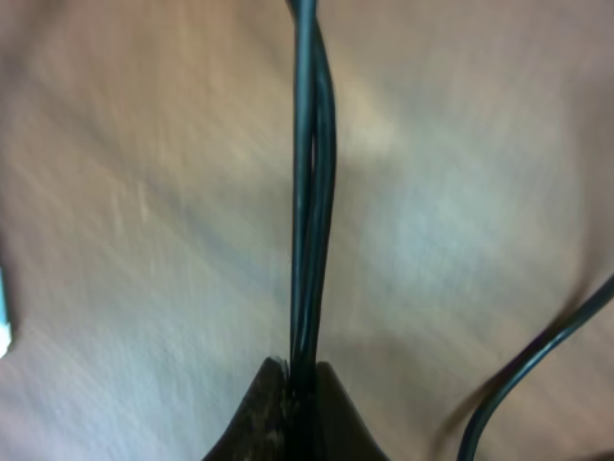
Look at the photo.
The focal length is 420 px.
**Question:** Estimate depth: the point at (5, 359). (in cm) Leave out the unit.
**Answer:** 14.8

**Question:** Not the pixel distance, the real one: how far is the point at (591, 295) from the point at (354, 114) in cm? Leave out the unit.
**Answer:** 9.8

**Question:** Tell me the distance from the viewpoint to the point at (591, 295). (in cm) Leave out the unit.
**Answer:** 13.5

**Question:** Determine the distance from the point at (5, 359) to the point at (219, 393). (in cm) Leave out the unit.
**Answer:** 7.9

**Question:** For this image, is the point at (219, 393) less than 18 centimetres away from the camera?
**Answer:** yes

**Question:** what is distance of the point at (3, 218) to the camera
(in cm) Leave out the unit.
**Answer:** 14.6

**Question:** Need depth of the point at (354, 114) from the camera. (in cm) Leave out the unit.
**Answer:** 13.7

